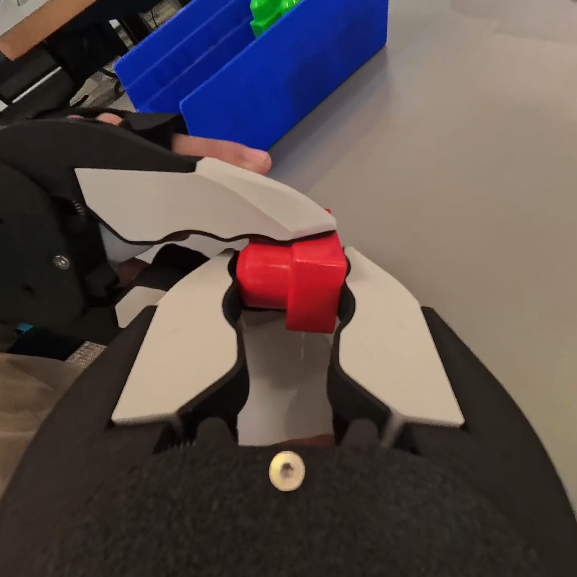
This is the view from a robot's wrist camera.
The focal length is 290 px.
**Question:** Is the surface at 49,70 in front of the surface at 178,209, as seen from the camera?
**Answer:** No

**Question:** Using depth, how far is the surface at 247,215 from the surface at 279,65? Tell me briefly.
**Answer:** 25.7 centimeters or so.

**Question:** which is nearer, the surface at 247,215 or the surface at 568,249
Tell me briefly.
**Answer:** It's the surface at 247,215.

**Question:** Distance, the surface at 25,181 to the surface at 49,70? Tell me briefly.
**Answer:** Approximately 257.4 centimeters.

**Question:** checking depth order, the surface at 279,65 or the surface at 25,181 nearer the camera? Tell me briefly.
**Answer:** It's the surface at 25,181.

